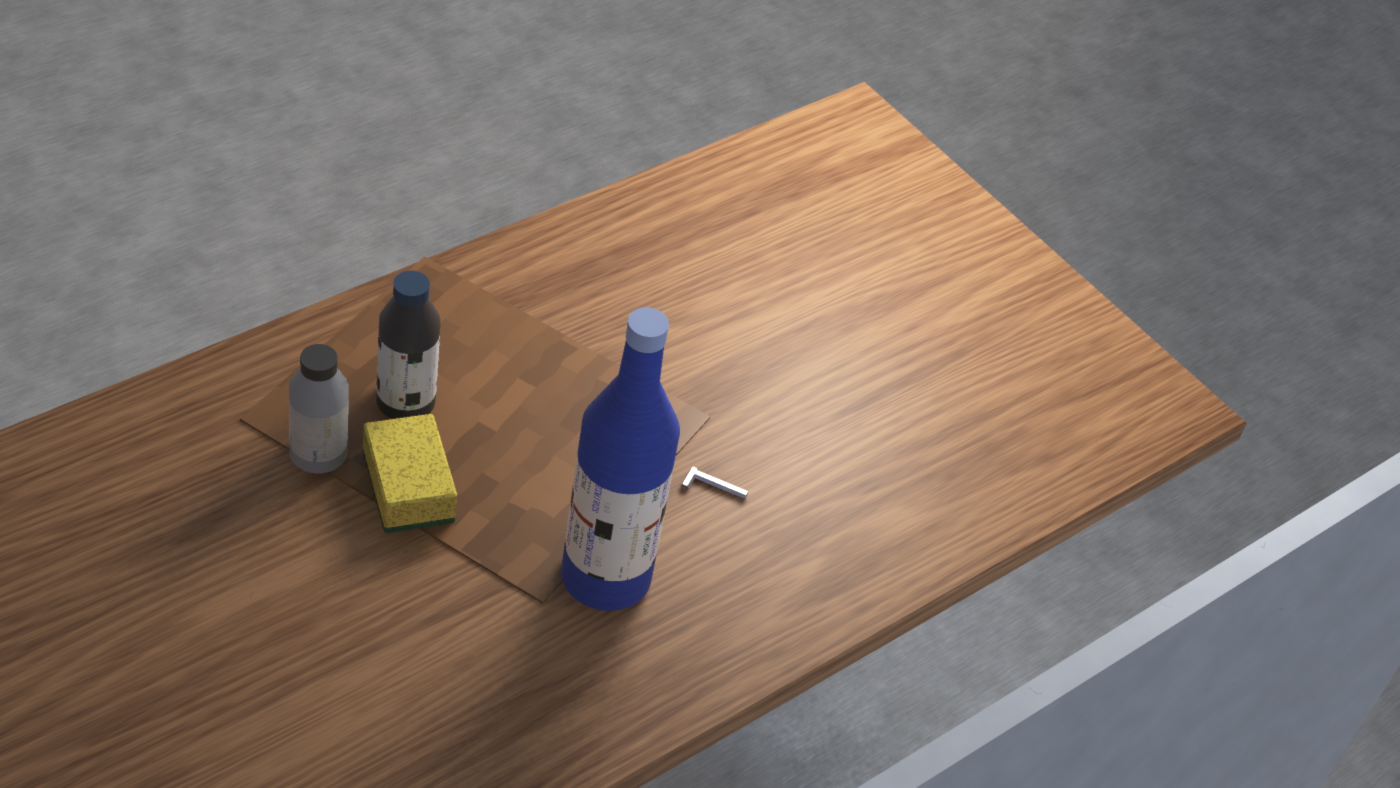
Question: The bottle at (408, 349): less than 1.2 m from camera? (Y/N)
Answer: N.

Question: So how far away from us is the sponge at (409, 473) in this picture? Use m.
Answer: 1.76 m.

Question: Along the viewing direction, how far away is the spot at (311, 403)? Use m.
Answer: 1.73 m.

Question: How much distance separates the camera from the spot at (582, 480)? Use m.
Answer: 1.65 m.

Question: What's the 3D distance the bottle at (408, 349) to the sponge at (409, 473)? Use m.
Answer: 0.11 m.

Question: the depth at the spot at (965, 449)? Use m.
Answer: 1.92 m.

